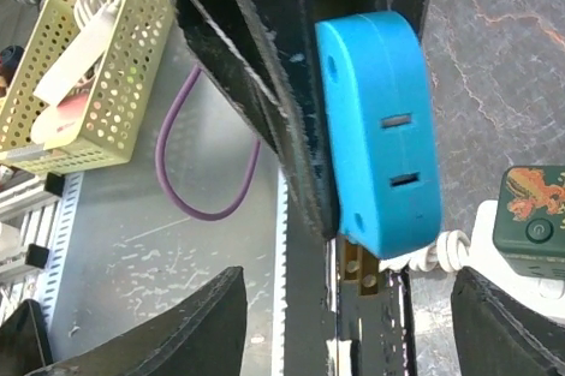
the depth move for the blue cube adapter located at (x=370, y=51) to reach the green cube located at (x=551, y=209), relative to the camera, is farther
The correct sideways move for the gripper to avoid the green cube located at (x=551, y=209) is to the left.
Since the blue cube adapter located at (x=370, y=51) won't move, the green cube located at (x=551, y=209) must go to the left in the image to meet it.
